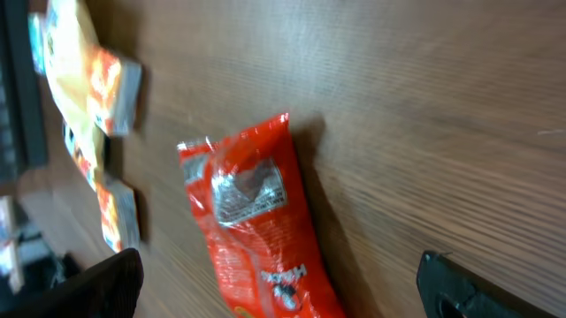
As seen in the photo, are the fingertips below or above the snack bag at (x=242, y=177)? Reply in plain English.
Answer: In the photo, the fingertips are below the snack bag at (x=242, y=177).
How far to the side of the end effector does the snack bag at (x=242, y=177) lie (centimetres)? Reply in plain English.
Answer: It's 2.1 cm to the left.
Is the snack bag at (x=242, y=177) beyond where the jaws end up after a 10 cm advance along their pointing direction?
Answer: No.
